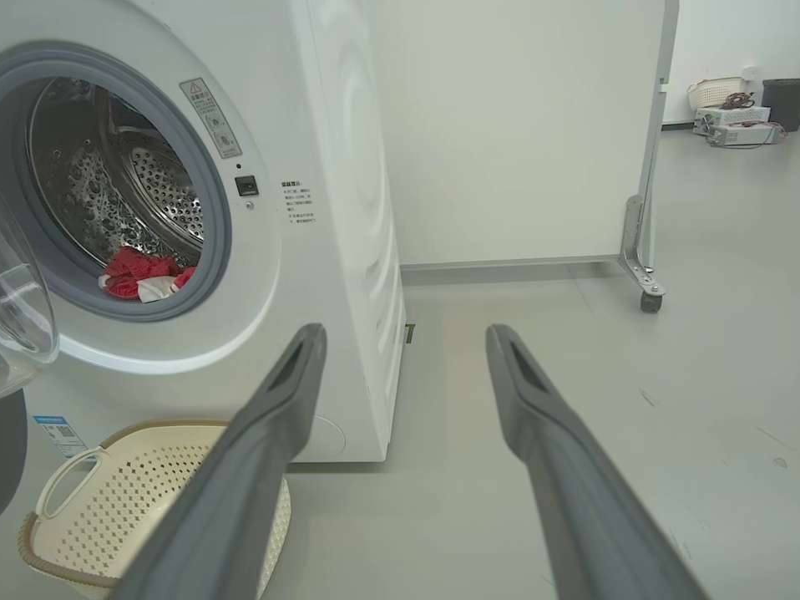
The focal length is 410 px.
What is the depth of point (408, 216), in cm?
101.6
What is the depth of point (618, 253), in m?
1.022
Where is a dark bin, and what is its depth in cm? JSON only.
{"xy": [785, 97], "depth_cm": 200.7}
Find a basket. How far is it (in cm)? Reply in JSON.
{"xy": [707, 93], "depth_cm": 222.4}
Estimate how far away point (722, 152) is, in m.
1.996
